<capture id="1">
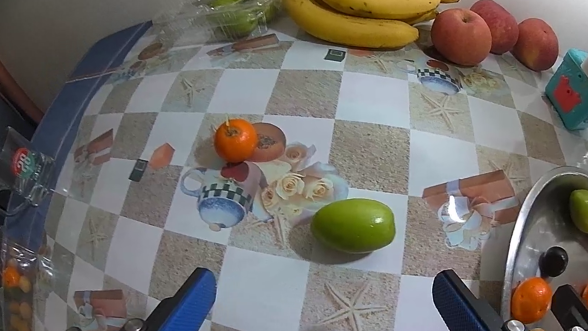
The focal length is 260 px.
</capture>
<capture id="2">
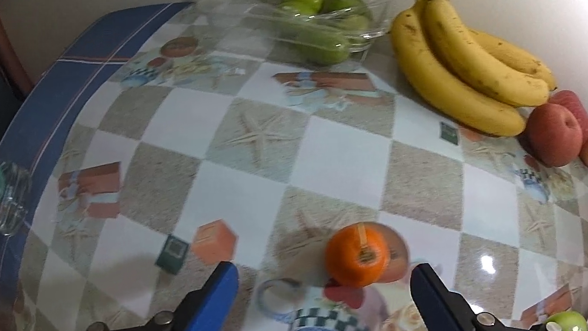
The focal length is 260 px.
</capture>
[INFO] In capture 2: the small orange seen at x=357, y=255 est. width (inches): 1.5
